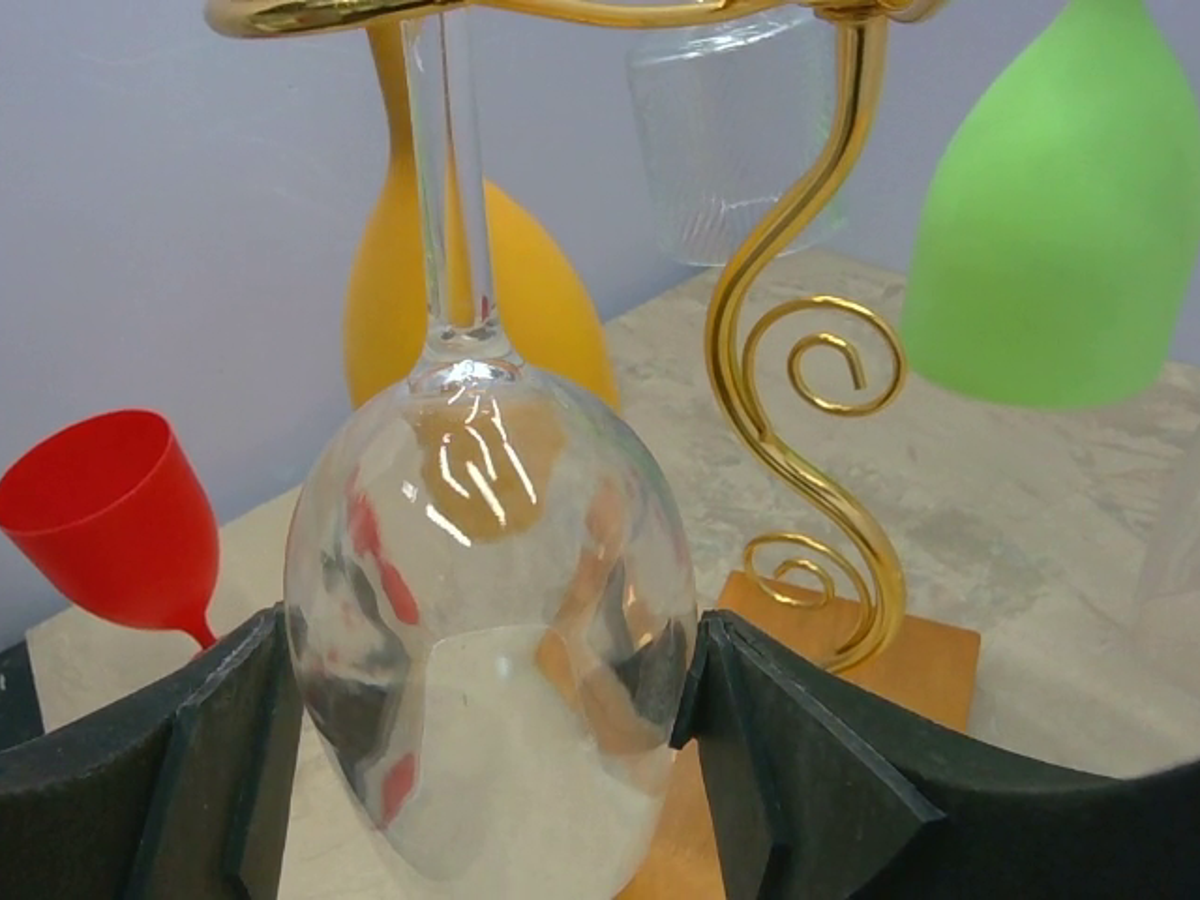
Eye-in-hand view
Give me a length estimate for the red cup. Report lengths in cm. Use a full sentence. At its longest, the red cup measures roughly 10.7 cm.
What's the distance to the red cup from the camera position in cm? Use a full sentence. The estimated depth of the red cup from the camera is 34.2 cm.
